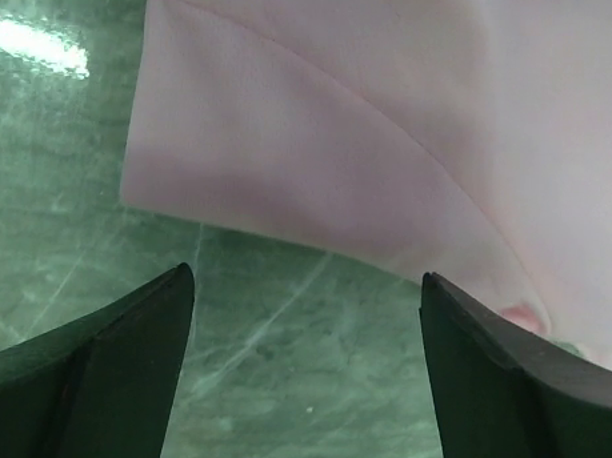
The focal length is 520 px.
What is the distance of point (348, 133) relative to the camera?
15.5 cm

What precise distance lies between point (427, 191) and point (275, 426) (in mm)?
119

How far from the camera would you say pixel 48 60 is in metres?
0.132

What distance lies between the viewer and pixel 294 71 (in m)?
0.143

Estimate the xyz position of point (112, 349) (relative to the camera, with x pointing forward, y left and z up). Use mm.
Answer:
(97, 35, -22)

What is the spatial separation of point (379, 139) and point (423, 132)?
0.046ft

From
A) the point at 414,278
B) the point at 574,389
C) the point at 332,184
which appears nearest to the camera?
the point at 574,389

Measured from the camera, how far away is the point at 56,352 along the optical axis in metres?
0.088

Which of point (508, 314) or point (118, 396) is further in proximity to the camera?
point (508, 314)

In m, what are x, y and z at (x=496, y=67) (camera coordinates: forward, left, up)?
(0.152, -0.057, 0.048)

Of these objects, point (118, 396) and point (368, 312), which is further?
point (368, 312)

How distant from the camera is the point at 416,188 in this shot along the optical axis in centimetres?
16.9

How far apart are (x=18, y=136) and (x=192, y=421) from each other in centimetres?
12.6

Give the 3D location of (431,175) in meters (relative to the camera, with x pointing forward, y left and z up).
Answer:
(0.167, -0.041, 0.017)

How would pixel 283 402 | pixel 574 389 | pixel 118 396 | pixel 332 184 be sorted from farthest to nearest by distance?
pixel 283 402 > pixel 332 184 > pixel 118 396 > pixel 574 389

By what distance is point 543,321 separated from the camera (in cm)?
20.8

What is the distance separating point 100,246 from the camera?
0.162 metres

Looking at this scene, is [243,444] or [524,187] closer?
[524,187]

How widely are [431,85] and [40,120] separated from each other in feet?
0.356

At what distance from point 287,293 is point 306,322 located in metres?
0.016

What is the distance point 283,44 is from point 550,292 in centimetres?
14.3

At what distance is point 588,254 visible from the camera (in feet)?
0.649

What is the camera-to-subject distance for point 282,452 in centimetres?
22.8
